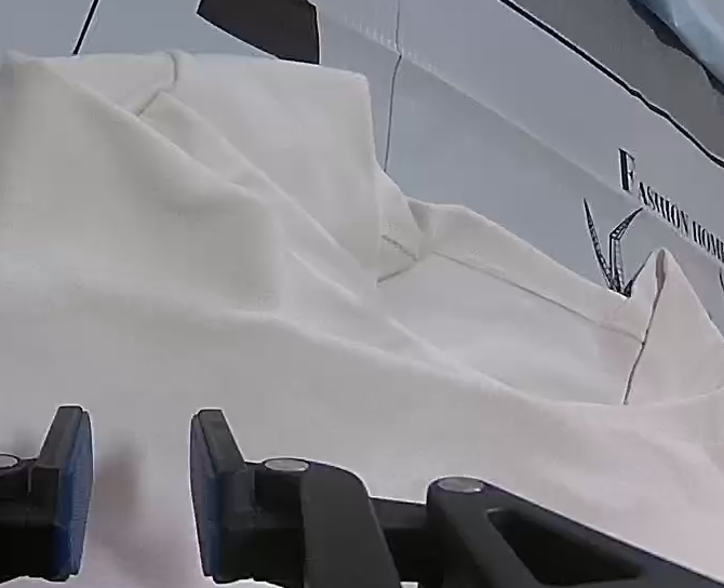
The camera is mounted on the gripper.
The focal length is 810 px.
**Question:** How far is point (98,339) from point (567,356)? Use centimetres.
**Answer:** About 23.4 cm apart.

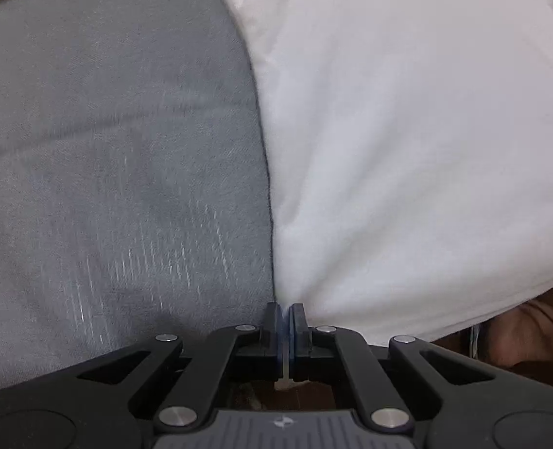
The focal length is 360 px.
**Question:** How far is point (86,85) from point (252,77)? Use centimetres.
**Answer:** About 10.1 cm apart.

